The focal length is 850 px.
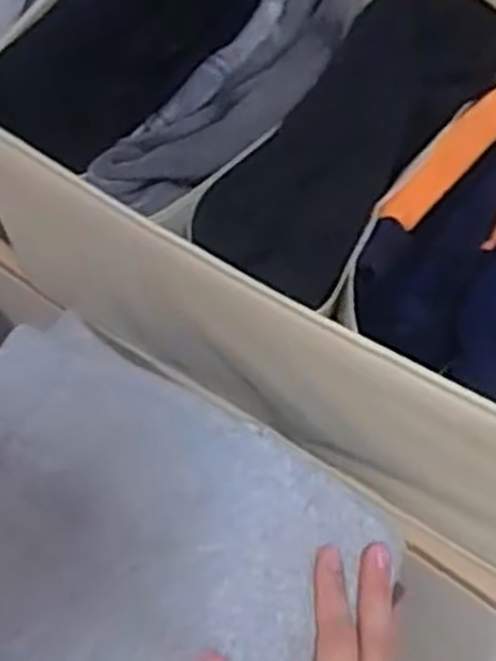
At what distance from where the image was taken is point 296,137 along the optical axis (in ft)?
1.607

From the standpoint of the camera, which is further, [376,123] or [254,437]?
[376,123]

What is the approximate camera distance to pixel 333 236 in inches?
18.34

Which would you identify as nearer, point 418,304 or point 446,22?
point 418,304

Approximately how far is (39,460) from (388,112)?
0.276 m

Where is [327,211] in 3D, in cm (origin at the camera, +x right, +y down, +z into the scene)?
(4.3, -6.4, 47.2)

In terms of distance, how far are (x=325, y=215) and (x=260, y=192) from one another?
38 mm

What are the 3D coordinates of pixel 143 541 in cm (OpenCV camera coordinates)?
(-5.2, 10.6, 42.0)

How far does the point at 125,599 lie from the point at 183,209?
21.0 centimetres

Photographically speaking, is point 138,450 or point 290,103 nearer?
point 138,450

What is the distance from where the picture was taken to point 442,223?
471 millimetres

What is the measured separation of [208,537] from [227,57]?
0.267m

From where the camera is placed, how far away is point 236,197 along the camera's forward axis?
1.557 feet

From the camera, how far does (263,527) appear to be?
424 millimetres

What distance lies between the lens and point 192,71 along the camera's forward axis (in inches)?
19.26

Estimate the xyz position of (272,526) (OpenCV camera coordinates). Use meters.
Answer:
(0.012, 0.099, 0.425)

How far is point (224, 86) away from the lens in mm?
493

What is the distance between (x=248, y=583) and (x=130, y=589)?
0.059 metres

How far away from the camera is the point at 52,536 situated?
1.401ft

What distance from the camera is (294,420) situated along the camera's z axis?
508mm

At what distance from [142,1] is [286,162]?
123mm
